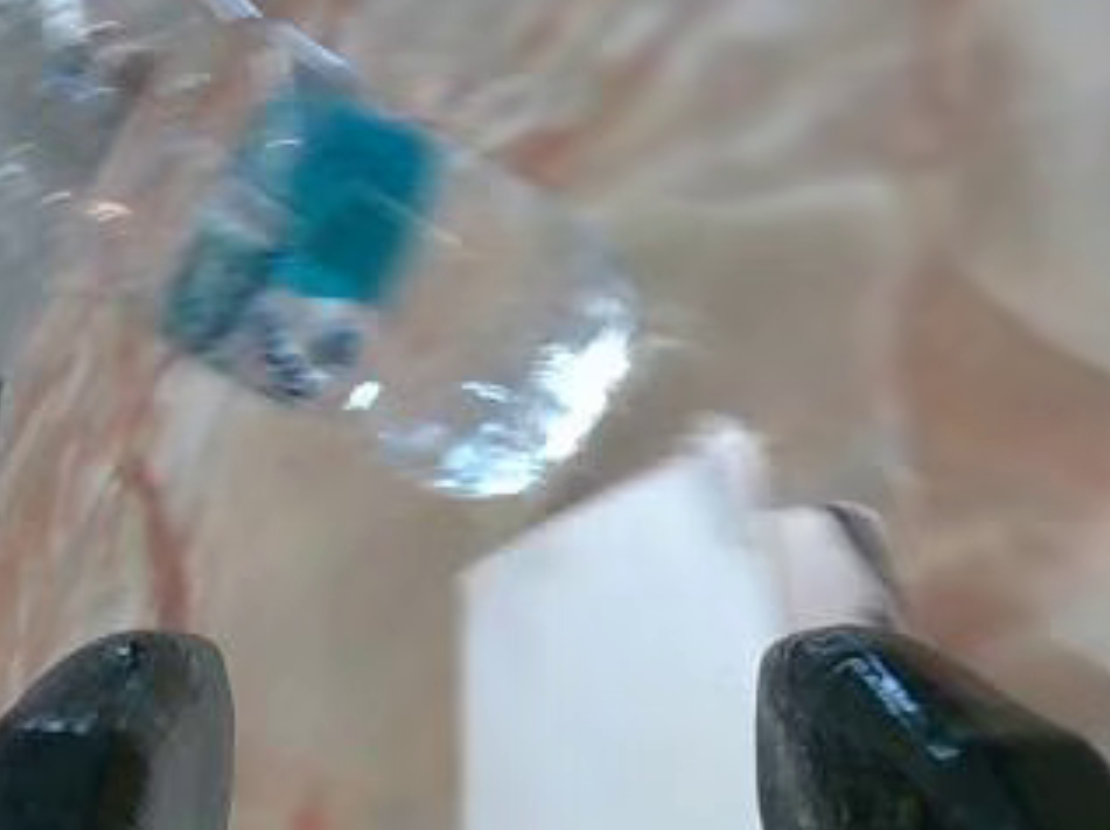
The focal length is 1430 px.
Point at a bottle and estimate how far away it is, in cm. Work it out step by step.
Position in the image: (85, 78)
Edge pixels: (112, 292), (289, 27)
Apparent size = √((289 − 112)² + (292 − 27)²) = 319 px
Real size ≈ 4.9 cm
Distance from the camera = focal length × real size ÷ apparent size = 1430 × 4.9 ÷ 319 = 22.0 cm
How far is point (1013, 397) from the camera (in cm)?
16.6
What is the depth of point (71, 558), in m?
0.508
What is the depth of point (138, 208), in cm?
20.5
